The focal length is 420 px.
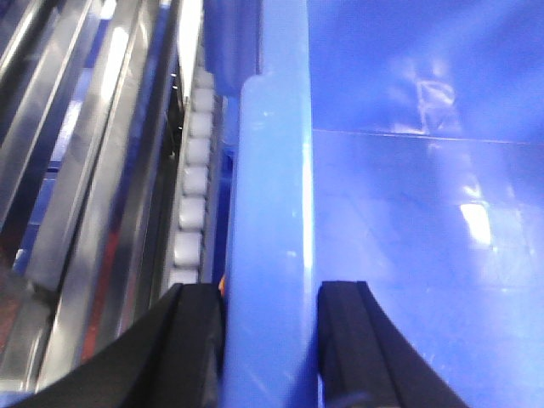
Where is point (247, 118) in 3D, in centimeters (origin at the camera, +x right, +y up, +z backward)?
(-0.4, 1.9, -12.0)

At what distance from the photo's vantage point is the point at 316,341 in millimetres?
92

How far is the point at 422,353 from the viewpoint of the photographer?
0.266 meters

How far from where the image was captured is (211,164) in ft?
1.347

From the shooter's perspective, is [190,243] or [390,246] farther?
[190,243]

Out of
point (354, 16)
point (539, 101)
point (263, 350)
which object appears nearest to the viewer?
point (263, 350)

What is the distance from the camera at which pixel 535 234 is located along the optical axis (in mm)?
312

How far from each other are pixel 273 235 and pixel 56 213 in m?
0.316

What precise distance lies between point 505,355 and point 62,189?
0.366 m

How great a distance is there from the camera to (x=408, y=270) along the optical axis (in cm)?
29.1

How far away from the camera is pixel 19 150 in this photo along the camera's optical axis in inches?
14.94

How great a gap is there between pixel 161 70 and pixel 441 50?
319mm

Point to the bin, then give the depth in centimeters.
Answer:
[374,221], 30.5 centimeters

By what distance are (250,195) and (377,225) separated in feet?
0.711

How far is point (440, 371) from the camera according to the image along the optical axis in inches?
10.31

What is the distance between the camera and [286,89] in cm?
12.5

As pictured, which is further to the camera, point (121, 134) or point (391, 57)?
point (121, 134)

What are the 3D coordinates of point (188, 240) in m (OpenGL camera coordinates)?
(-0.065, -0.048, -0.371)
